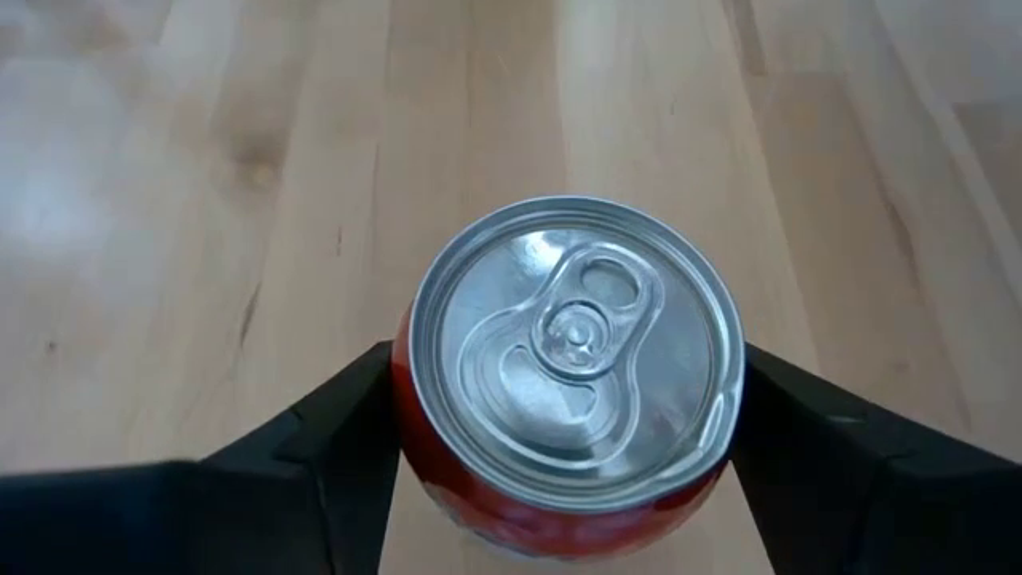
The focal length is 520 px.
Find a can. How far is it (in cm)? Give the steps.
Location: (569, 358)
Edges: (489, 540), (650, 217)
Size in the image = √((650 - 489)² + (540 - 217)²) = 361 px
True size ≈ 6.3 cm
Distance = focal length × true size / size in the image = 520 × 6.3 / 361 = 9.1 cm
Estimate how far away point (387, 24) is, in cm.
30.8
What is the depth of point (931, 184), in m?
0.236
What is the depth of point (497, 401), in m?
0.082
